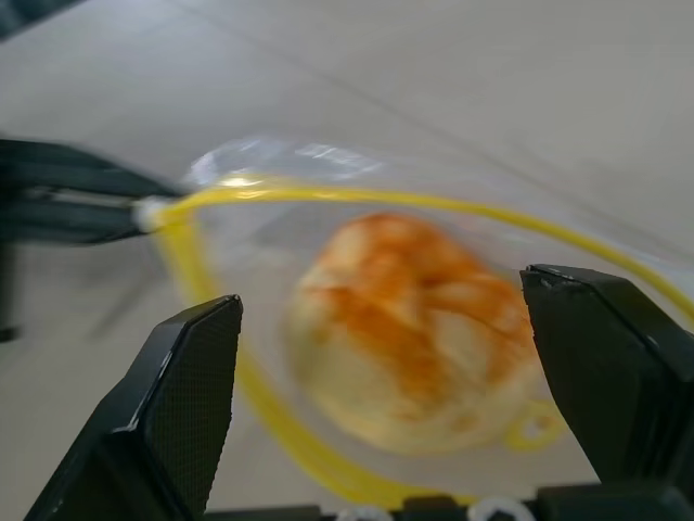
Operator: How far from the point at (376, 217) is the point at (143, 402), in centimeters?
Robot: 8.4
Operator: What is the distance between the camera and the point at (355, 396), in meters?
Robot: 0.106
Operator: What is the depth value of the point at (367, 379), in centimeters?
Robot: 10.4
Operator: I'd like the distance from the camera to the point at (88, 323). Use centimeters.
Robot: 19.5
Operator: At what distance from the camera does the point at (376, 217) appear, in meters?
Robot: 0.128
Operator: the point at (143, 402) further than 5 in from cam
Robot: no
